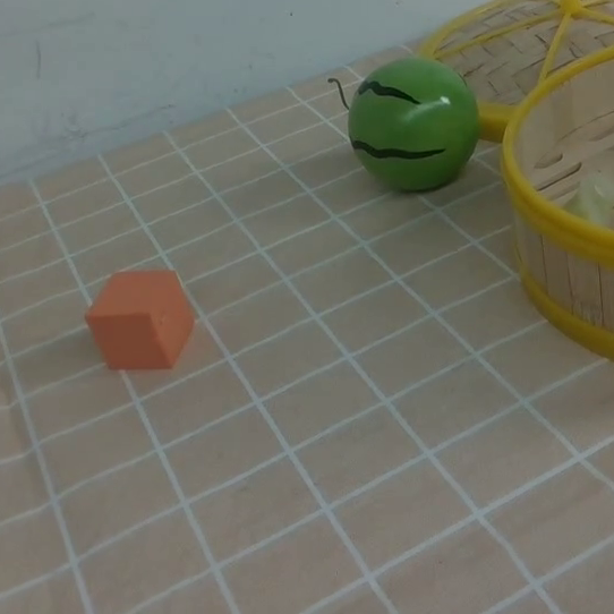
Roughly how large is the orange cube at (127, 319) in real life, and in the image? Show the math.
Actual span: about 5.4 cm
Opposite edges: (85, 319), (194, 319)
Span in pixels = 194 - 85 = 109 px
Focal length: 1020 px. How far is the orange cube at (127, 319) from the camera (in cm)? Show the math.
Depth = focal length * actual span / span in pixels = 1020 * 5.4 / 109 = 50.5 cm
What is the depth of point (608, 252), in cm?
41.7
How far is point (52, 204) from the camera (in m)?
0.678
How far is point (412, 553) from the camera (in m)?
0.384
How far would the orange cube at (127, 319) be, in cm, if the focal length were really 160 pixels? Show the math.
Depth = focal length * actual span / span in pixels = 160 * 5.4 / 109 = 7.9 cm
